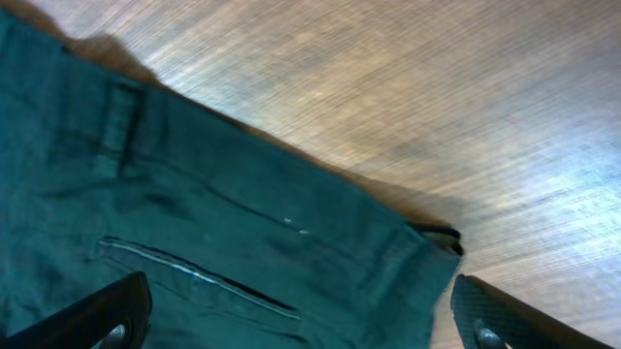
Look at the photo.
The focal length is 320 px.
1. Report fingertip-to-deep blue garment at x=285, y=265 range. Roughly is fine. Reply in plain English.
The gap from the gripper tips to the deep blue garment is around 9 centimetres.
